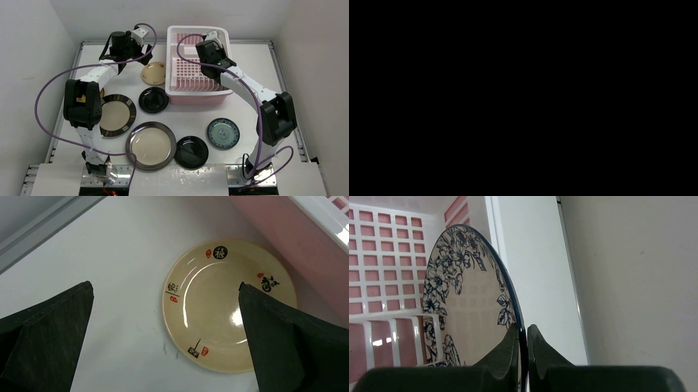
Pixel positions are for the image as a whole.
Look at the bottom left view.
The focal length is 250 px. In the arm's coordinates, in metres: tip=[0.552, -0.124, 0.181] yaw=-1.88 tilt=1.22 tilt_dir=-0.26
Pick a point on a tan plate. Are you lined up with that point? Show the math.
Tan plate: at (219, 297)
Where the gripper would land if lowered vertically: (191, 319)
Error right in the image: about 0.033 m
Error up in the image: about 0.023 m
Image right, in the arm's axes = (cos(yaw), sin(yaw)) = (cos(-1.88), sin(-1.88)) = (-0.304, -0.953)
Image up, in the arm's axes = (-sin(yaw), cos(yaw)) = (0.953, -0.304)
Move = error right * image right + error up * image up = 0.033 * (-0.304, -0.953) + 0.023 * (0.953, -0.304) = (0.012, -0.038) m
Goal = tip + move = (0.552, -0.124) + (0.012, -0.038) = (0.564, -0.162) m
Distance to move = sqrt(0.012^2 + (-0.038)^2) = 0.040 m
Lined up (within 0.02 m)? 0.040 >= 0.02, so no
